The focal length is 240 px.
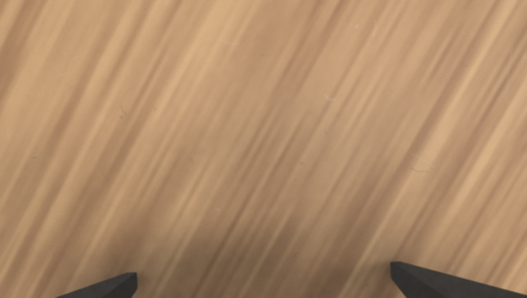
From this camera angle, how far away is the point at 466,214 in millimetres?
92

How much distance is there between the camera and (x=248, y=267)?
92 mm

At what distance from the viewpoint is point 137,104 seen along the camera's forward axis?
0.292 ft

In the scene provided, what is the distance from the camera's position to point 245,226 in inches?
3.60

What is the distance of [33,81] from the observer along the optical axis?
8.8 cm

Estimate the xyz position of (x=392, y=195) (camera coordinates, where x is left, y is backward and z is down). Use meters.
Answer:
(-0.049, -0.091, 0.018)

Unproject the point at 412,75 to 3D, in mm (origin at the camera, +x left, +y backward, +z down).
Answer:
(-56, -89, -28)

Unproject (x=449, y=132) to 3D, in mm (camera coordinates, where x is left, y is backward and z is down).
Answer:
(-71, -90, -6)

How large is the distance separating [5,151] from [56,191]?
0.024 meters

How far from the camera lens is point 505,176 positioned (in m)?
0.091

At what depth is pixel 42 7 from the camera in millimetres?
87

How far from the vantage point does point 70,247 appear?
3.60 inches

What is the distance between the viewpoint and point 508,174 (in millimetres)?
91
